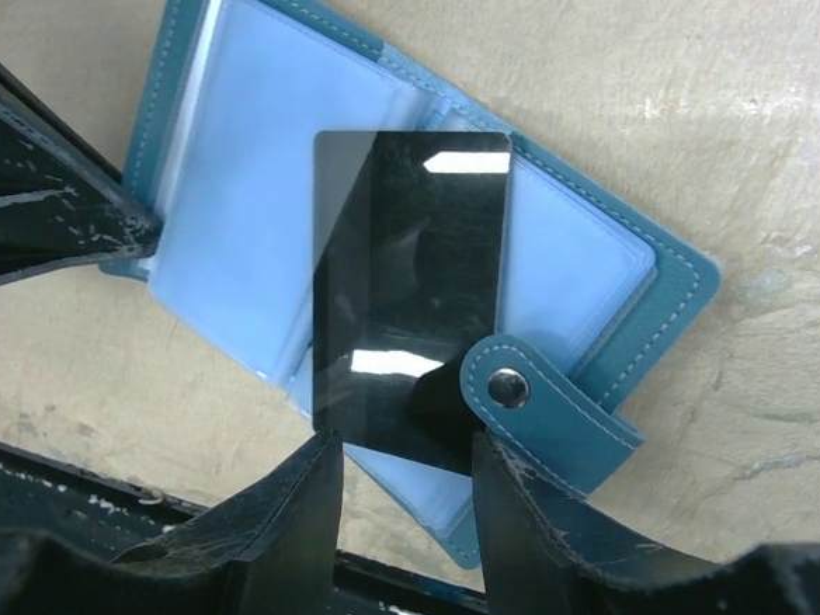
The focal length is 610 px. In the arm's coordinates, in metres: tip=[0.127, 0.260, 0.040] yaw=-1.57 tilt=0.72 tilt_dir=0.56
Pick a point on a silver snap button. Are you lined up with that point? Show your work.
Silver snap button: pixel (507, 382)
Where the gripper would land if lowered straight down: (427, 434)
Error right in the image: about 0.023 m
Error up in the image: about 0.020 m
Image right, in the arm's axes = (cos(yaw), sin(yaw)) = (cos(-1.57), sin(-1.57)) = (0.001, -1.000)
Image up, in the arm's axes = (-sin(yaw), cos(yaw)) = (1.000, 0.001)
Move = error right * image right + error up * image up = 0.023 * (0.001, -1.000) + 0.020 * (1.000, 0.001) = (0.020, -0.023) m
Goal = tip + move = (0.127, 0.260) + (0.020, -0.023) = (0.147, 0.237) m
Length of the move = sqrt(0.020^2 + (-0.023)^2) = 0.030 m
Lined up (within 0.02 m)? 0.030 >= 0.02, so no
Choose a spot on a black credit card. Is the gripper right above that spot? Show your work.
Black credit card: pixel (412, 186)
Where the gripper would land if lowered straight down: (427, 434)
Error right in the image: about -0.005 m
Error up in the image: about 0.064 m
Image right, in the arm's axes = (cos(yaw), sin(yaw)) = (cos(-1.57), sin(-1.57)) = (0.001, -1.000)
Image up, in the arm's axes = (-sin(yaw), cos(yaw)) = (1.000, 0.001)
Move = error right * image right + error up * image up = -0.005 * (0.001, -1.000) + 0.064 * (1.000, 0.001) = (0.064, 0.005) m
Goal = tip + move = (0.127, 0.260) + (0.064, 0.005) = (0.191, 0.265) m
Length of the move = sqrt(0.064^2 + 0.005^2) = 0.064 m
Lined up (within 0.02 m)? 0.064 >= 0.02, so no
